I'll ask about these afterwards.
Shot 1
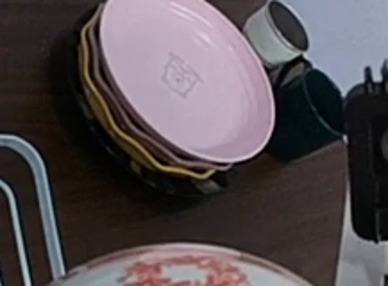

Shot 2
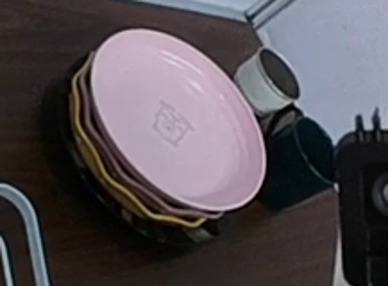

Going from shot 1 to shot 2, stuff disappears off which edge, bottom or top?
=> bottom
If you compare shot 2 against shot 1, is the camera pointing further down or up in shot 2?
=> up
